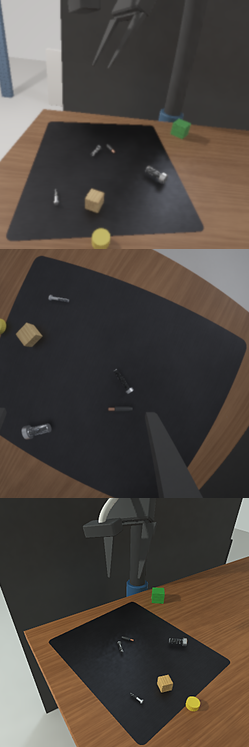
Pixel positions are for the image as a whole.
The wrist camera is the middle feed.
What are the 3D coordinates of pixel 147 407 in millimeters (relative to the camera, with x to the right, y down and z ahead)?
(38, 54, 335)

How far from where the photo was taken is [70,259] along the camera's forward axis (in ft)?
1.067

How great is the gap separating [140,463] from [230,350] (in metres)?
0.241

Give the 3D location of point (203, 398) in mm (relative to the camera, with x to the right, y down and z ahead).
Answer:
(130, 41, 329)

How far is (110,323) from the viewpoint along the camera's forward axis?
1.080 feet

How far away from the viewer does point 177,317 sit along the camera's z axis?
1.061ft

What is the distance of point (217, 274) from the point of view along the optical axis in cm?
116.7

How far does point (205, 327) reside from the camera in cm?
32.2

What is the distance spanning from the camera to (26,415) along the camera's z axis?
13.67 inches

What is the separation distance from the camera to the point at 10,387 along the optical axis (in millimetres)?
346

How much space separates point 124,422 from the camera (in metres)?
0.338

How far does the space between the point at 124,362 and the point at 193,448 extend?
0.616 feet
